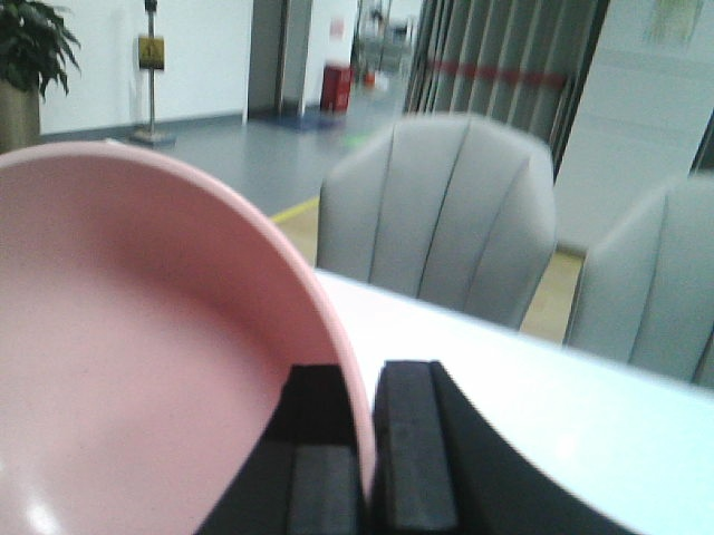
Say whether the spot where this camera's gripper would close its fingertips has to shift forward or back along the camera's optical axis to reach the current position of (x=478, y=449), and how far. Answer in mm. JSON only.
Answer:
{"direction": "back", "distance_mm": 34}

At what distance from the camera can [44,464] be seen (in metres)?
0.15

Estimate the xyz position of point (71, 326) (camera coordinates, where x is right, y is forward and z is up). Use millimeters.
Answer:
(-79, 155, -20)

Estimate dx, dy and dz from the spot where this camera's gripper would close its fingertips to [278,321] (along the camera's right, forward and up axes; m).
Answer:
(-0.022, 0.025, 0.015)

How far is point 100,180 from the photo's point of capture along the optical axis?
4.96 inches

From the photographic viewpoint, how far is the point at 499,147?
1.11 meters

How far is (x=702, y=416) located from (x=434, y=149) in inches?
28.70

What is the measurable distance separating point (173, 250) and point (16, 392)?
0.06 m

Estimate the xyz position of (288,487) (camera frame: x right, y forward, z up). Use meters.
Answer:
(-0.009, 0.075, -0.032)

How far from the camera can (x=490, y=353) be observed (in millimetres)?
623

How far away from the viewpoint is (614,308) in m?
0.94

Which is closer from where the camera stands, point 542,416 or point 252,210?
point 252,210

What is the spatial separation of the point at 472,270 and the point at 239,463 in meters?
1.00

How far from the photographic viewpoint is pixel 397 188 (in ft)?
3.81

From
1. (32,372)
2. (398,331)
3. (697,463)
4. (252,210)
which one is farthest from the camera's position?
(398,331)

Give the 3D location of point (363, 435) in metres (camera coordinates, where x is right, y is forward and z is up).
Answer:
(0.002, 0.092, -0.030)

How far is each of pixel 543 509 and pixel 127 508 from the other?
0.423 ft

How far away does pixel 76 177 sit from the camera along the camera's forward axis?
0.13 m

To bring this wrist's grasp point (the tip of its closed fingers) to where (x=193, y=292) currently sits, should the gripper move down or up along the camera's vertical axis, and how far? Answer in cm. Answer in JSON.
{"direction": "up", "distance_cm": 2.1}

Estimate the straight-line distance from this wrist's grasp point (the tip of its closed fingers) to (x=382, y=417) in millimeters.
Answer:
22

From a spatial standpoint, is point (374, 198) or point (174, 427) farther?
point (374, 198)

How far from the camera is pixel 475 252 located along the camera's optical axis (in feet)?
3.65

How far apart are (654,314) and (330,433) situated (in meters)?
1.03

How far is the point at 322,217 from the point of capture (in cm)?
115.2

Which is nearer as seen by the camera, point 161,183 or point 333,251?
point 161,183

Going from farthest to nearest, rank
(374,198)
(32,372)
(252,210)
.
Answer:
(374,198) > (32,372) > (252,210)
